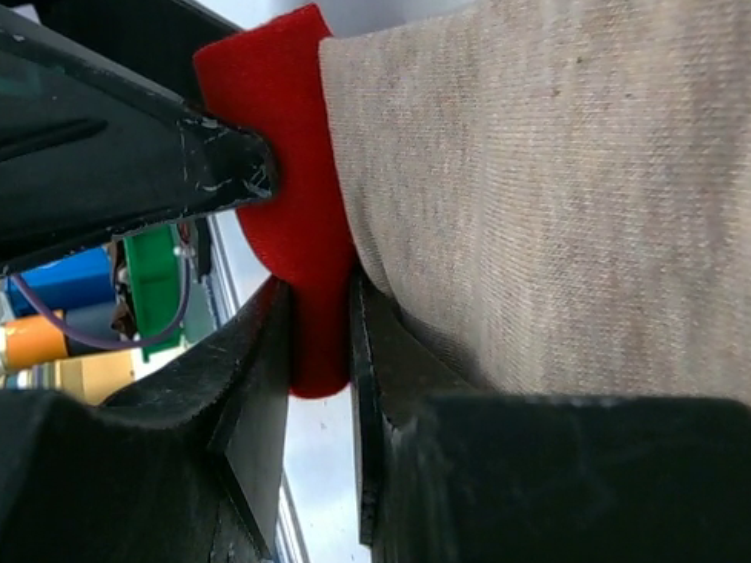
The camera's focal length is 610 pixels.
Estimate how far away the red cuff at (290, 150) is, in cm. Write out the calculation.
Real size ≈ 7.0 cm
Opposite edges: (256, 28), (346, 344)
Size in the image = √((346 − 256)² + (344 − 28)²) = 329 px
Depth = focal length × real size / size in the image = 610 × 7.0 / 329 = 13.0 cm
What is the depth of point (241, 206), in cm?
12.3
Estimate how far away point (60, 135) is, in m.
0.117
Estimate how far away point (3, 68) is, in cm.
11.3
